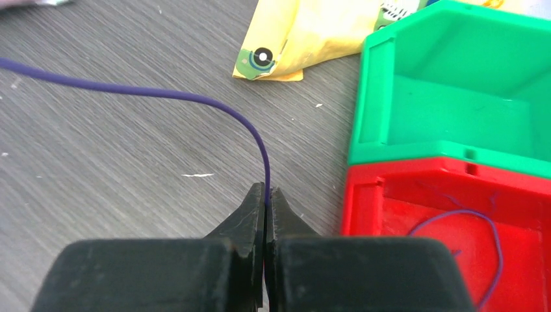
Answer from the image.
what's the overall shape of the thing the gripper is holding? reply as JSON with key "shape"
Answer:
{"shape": "long, thin and curved"}
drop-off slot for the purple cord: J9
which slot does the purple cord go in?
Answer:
slot J9
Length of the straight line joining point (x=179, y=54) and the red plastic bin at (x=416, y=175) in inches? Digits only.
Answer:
9.0
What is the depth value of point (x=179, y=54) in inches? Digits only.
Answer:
10.5
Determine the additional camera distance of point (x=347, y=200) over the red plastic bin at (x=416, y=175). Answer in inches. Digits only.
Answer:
1.1
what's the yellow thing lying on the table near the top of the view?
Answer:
It's a crinkly yellow packet that looks like a snack or candy wrapper.
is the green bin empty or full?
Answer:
looks empty
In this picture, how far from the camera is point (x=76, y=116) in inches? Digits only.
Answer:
9.5
